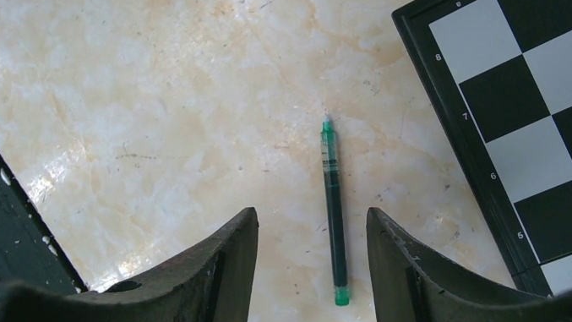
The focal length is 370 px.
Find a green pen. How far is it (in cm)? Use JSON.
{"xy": [330, 170], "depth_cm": 22.6}
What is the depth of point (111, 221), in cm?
26.6
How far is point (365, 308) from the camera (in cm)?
23.6
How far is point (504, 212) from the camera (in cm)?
19.7
